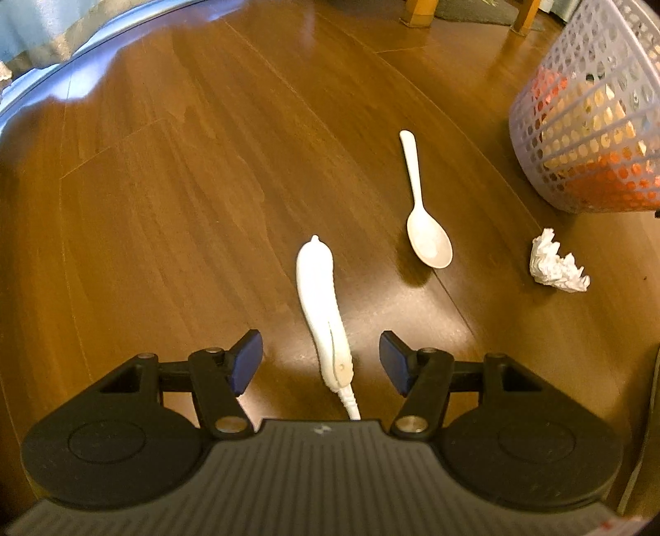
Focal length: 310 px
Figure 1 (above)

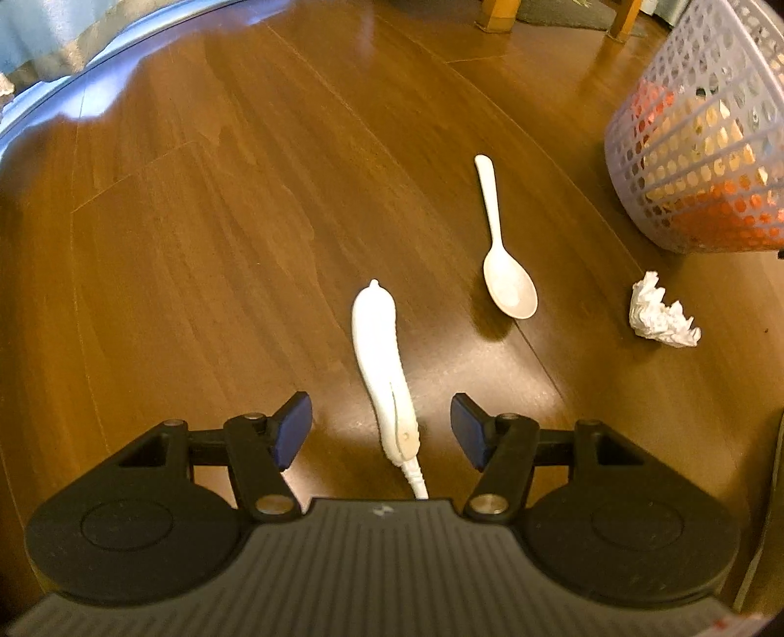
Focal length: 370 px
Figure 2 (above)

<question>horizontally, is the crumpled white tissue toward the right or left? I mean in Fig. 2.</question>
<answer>right</answer>
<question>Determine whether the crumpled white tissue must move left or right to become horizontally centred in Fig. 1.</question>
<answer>left</answer>
